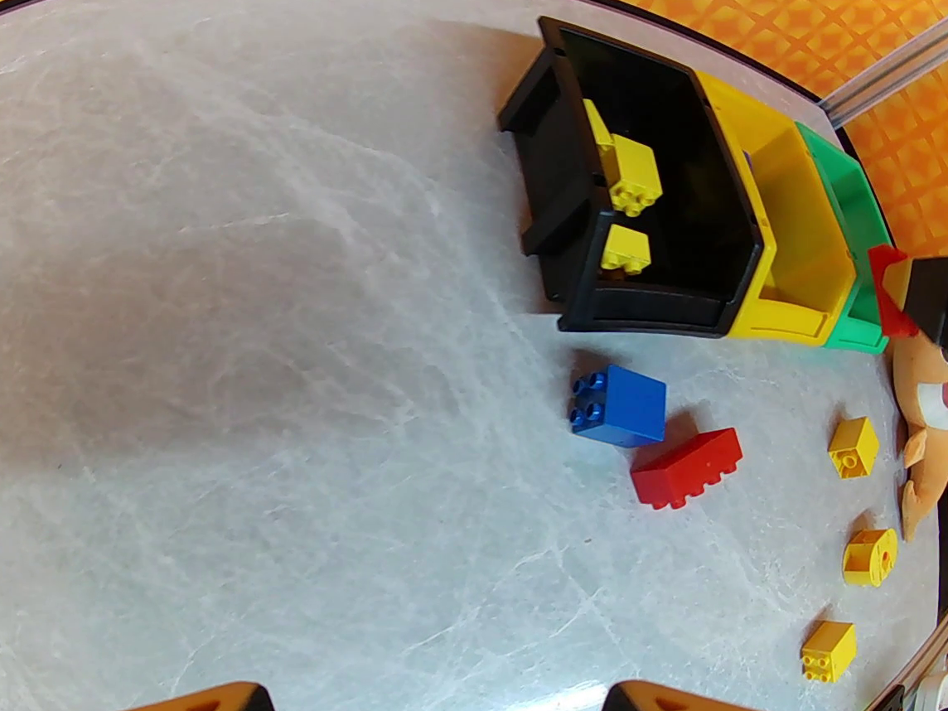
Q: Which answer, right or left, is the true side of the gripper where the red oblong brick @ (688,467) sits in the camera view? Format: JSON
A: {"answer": "right"}
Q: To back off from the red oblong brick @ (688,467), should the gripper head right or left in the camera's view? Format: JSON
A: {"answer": "left"}
